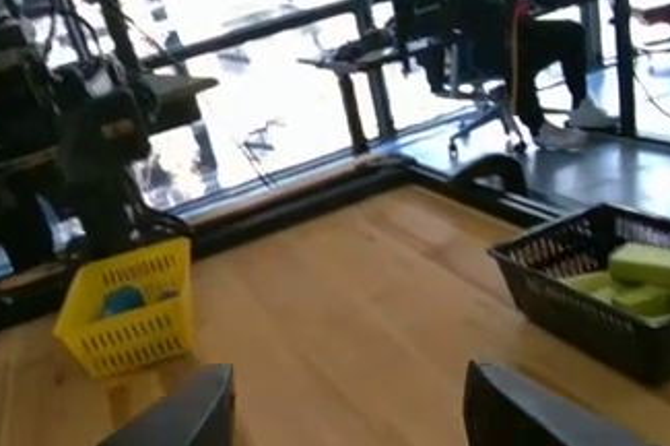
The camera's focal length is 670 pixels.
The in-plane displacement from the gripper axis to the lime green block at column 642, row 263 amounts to 214 millimeters to the right and 92 millimeters down.
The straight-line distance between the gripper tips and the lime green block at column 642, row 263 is 394 millimeters.
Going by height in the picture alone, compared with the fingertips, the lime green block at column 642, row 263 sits higher.
